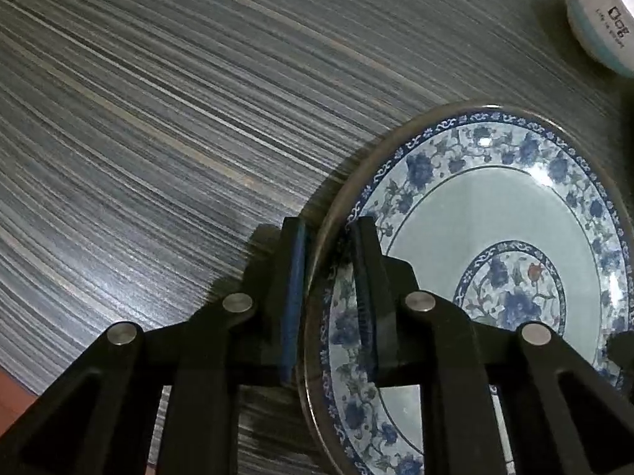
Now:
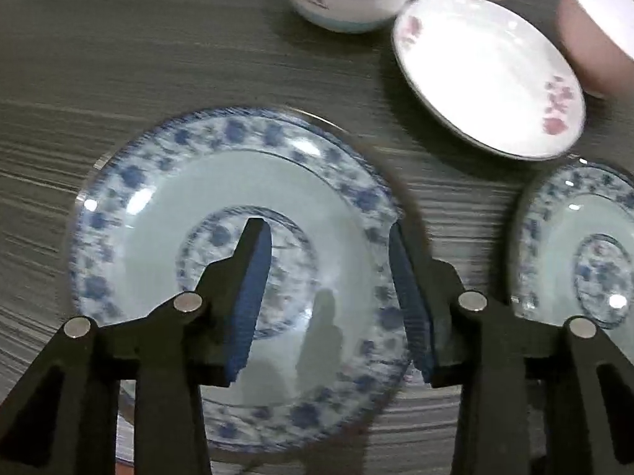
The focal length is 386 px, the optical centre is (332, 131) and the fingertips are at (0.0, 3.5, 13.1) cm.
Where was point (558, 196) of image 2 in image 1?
out of view
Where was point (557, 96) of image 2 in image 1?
out of view
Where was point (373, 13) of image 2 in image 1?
out of view
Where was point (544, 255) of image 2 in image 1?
out of view
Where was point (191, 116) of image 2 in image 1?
[497, 115]
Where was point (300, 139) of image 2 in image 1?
[577, 181]
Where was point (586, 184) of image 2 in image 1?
out of view
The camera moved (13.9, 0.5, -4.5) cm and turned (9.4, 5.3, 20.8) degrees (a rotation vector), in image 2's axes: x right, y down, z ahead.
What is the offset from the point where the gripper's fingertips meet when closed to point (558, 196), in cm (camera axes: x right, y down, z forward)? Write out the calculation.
Match in image 1: out of view, so can't triangulate
Depth ≈ 23.3 cm
Right of the camera ≈ 15.7 cm
Down from the camera ≈ 4.5 cm
Offset = (right, down, depth) - fingertips = (15.7, 4.5, 23.3) - (0.0, 3.5, 13.1) = (15.7, 1.0, 10.2) cm
Would the fingertips close on that exact spot? no
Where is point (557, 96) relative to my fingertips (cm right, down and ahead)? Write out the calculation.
Match in image 1: out of view, so can't triangulate
Depth ≈ 29.0 cm
Right of the camera ≈ 19.3 cm
Down from the camera ≈ -3.0 cm
Offset = (right, down, depth) - fingertips = (19.3, -3.0, 29.0) - (0.0, 3.5, 13.1) = (19.3, -6.5, 15.9) cm
Would the fingertips close on that exact spot? no
